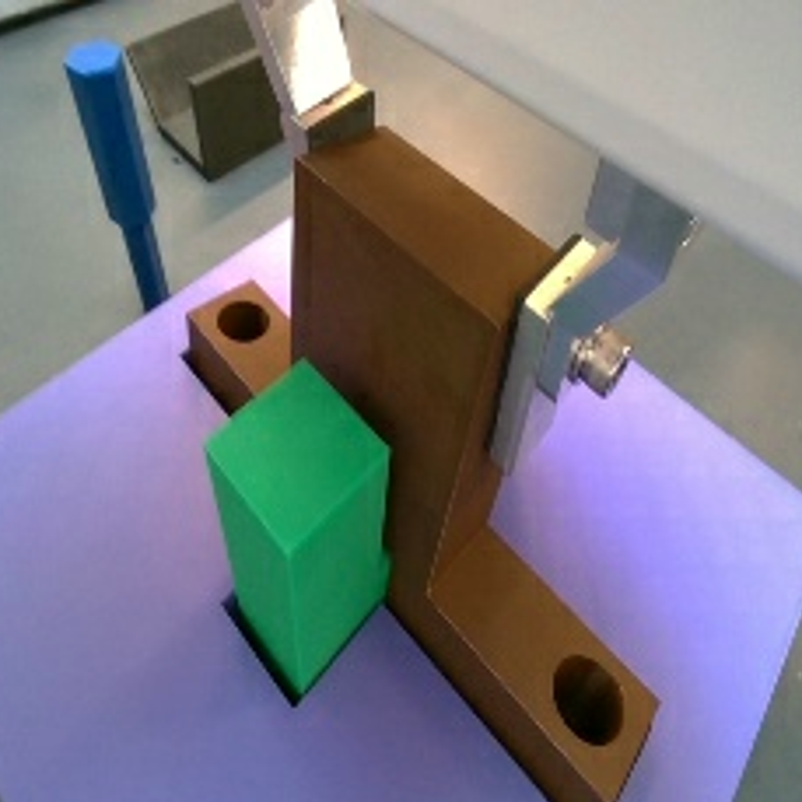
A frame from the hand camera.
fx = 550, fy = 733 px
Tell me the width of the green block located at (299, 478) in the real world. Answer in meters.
approx. 0.038 m

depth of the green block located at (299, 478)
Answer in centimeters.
approx. 12.0 cm

